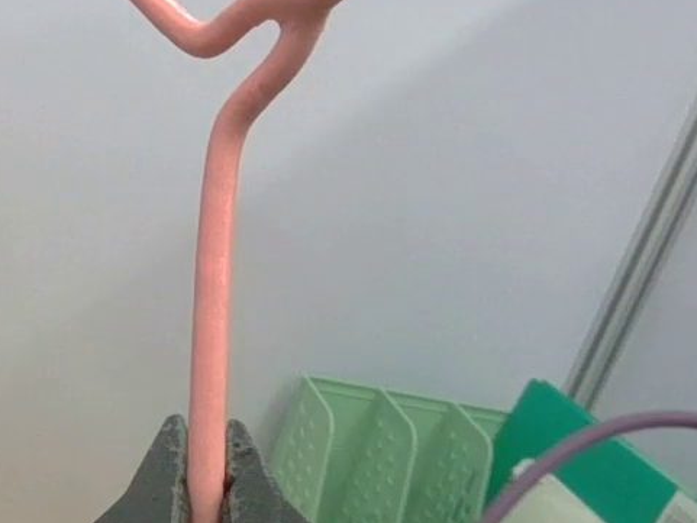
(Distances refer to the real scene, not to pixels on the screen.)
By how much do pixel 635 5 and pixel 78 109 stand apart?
1.771 ft

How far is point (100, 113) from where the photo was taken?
2.246 ft

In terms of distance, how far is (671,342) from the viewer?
1.027m

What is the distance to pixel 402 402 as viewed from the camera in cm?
89.1

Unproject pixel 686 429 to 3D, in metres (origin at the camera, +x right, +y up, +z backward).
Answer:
(0.336, -0.173, -1.000)

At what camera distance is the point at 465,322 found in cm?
96.3

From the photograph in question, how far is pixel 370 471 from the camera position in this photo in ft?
2.820

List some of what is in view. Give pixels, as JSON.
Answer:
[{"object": "pink wire hanger", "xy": [215, 257]}]

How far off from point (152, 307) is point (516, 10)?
40.8cm

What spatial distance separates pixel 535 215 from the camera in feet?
3.155

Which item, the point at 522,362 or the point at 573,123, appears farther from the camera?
the point at 522,362

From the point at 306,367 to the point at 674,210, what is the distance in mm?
433

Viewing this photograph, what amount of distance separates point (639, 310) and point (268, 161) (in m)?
0.490

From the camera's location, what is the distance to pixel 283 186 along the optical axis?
2.599ft

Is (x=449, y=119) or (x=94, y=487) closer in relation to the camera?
(x=94, y=487)

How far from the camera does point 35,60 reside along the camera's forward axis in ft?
2.116

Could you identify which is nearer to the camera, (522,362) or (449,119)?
(449,119)

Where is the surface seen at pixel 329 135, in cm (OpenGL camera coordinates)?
(-1.9, 10.4, -79.9)
